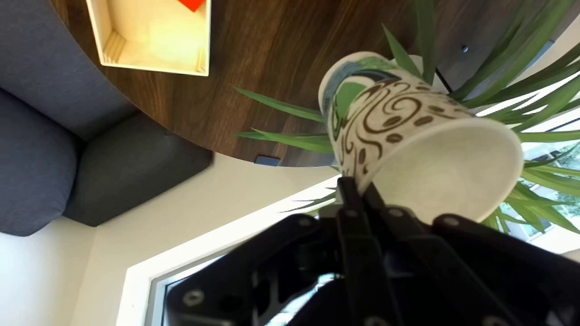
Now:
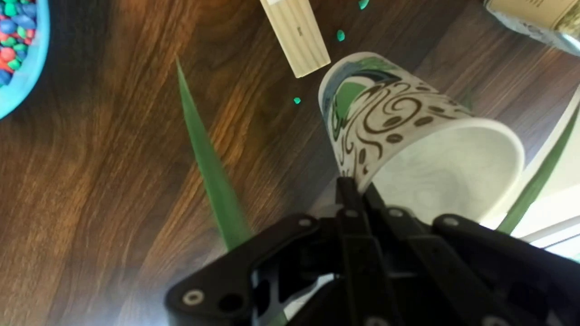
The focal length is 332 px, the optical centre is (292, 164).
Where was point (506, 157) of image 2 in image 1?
moved
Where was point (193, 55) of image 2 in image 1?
out of view
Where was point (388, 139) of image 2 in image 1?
moved
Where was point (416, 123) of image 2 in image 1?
moved
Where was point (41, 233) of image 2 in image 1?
[249, 58]
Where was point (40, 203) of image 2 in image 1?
[252, 33]
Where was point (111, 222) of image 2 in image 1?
[288, 49]
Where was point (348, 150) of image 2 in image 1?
moved
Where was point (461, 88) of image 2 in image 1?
out of view
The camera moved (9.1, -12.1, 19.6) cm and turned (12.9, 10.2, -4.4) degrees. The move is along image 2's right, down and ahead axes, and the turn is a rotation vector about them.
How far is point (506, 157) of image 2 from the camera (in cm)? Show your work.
Match in image 1: it moved, so can't triangulate
Depth ≈ 16.2 cm
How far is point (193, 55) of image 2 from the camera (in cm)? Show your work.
Match in image 1: out of view, so can't triangulate
Depth ≈ 24.8 cm
